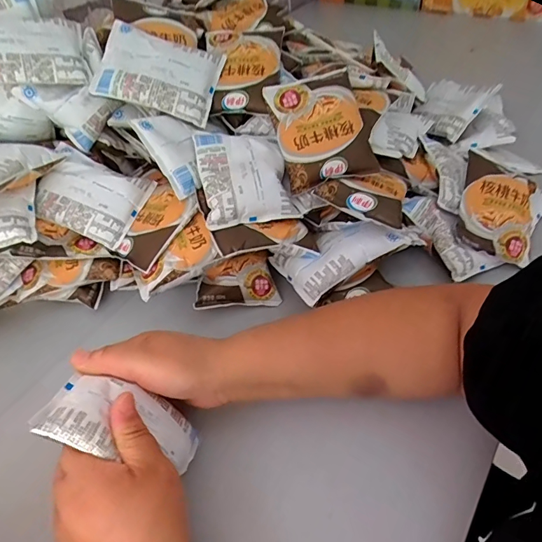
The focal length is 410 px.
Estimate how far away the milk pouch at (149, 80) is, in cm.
46.3
